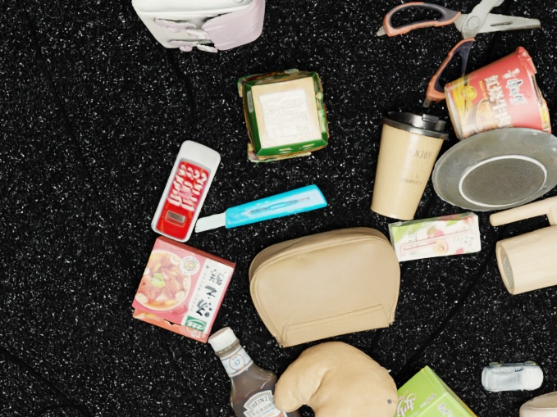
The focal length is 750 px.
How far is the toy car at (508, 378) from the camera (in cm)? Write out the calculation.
Edges: (481, 378), (544, 375)
Real size ~ 9.3 cm
Size in pixels = sqrt((544 - 481)**2 + (378 - 375)**2) = 63 px
Distance = focal length * real size / size in pixels = 750 * 9.3 / 63 = 110.7 cm
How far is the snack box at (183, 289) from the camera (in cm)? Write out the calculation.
Edges: (197, 249), (167, 329)
Real size ~ 12.0 cm
Size in pixels = sqrt((197 - 167)**2 + (329 - 249)**2) = 85 px
Distance = focal length * real size / size in pixels = 750 * 12.0 / 85 = 105.9 cm
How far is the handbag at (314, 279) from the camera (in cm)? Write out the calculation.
Edges: (252, 300), (400, 270)
Real size ~ 20.8 cm
Size in pixels = sqrt((400 - 252)**2 + (300 - 270)**2) = 151 px
Distance = focal length * real size / size in pixels = 750 * 20.8 / 151 = 103.3 cm
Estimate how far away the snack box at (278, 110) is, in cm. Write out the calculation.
Edges: (278, 71), (292, 158)
Real size ~ 11.4 cm
Size in pixels = sqrt((292 - 278)**2 + (158 - 71)**2) = 88 px
Distance = focal length * real size / size in pixels = 750 * 11.4 / 88 = 97.2 cm
